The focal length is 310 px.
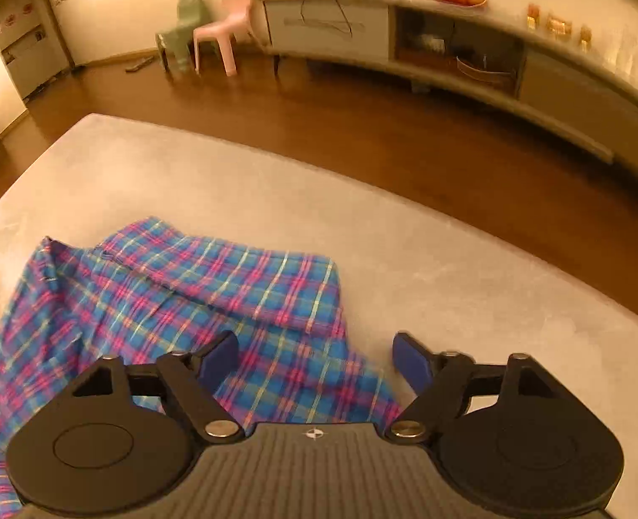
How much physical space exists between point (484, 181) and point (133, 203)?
3.273 feet

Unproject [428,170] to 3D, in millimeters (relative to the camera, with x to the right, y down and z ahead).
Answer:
(361, -293, 966)

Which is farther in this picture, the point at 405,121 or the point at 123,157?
the point at 405,121

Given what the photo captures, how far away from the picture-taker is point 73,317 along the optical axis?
19.6 cm

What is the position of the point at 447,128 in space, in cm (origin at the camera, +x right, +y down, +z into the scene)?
(49.8, -51.3, 108.2)

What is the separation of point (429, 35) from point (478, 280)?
1.341m

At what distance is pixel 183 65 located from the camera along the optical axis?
66.66 inches

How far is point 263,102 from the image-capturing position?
130.8 centimetres

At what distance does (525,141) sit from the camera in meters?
1.015

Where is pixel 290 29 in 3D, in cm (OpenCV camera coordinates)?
(-12.9, -104.7, 115.0)

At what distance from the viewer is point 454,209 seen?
2.851 ft

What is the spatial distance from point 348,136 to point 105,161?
2.995 ft

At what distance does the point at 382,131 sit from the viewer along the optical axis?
3.584 feet

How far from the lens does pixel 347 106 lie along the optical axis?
1.211 metres

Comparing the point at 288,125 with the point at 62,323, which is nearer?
the point at 62,323

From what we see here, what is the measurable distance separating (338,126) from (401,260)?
1.067m

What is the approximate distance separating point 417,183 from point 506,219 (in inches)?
12.06

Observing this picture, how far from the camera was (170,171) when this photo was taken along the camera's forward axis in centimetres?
28.3

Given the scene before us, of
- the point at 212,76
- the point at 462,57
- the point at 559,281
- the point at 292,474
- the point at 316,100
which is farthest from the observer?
the point at 212,76

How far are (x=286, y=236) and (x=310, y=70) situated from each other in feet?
5.172

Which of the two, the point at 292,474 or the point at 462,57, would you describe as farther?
the point at 462,57

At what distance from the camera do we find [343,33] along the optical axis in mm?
1058

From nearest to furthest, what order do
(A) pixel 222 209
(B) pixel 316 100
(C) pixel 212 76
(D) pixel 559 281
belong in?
(D) pixel 559 281
(A) pixel 222 209
(B) pixel 316 100
(C) pixel 212 76
